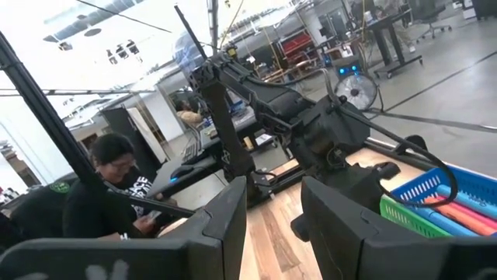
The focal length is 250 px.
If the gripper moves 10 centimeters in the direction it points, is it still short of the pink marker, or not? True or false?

True

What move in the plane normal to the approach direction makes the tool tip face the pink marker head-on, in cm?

30.9 centimeters to the right, then 17.0 centimeters down

